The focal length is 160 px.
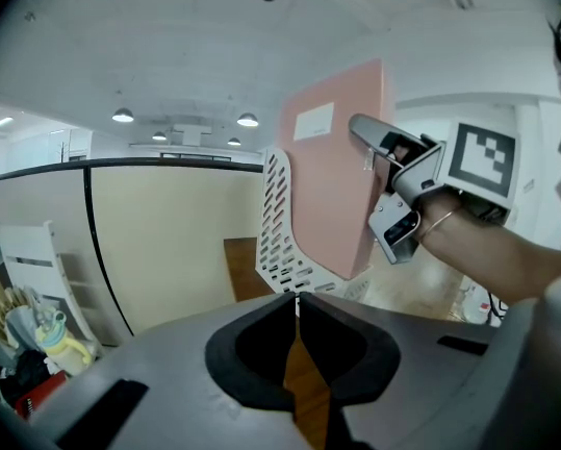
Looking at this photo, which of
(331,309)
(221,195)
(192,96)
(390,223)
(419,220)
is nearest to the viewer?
(331,309)

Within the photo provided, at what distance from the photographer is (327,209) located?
0.713 feet

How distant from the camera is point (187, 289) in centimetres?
57.5

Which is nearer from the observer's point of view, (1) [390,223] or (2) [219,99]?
(1) [390,223]

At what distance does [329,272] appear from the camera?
214 mm

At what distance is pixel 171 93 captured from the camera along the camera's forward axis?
121.48 inches

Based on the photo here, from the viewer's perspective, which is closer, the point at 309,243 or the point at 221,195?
the point at 309,243

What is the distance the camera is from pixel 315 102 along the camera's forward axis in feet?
0.748

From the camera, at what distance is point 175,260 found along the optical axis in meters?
0.525

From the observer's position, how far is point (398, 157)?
0.407 feet

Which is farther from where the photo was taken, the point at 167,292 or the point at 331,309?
the point at 167,292

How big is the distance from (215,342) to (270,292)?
0.970 ft

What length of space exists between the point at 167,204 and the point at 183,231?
0.108 meters

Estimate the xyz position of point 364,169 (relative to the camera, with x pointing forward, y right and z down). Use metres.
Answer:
(0.168, 0.101, -0.067)

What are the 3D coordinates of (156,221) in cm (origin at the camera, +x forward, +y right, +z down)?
(46.1, -41.9, -0.9)

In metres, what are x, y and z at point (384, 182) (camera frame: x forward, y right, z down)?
(0.169, 0.130, -0.053)

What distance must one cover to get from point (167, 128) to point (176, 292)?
676.8 centimetres

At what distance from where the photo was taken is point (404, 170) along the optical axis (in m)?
0.107

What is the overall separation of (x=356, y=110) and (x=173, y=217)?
0.574m

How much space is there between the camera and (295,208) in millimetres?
273

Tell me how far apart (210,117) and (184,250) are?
5.854 m

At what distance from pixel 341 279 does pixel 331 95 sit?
0.285 m

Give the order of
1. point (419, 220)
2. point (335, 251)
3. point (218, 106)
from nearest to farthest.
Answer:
point (419, 220)
point (335, 251)
point (218, 106)
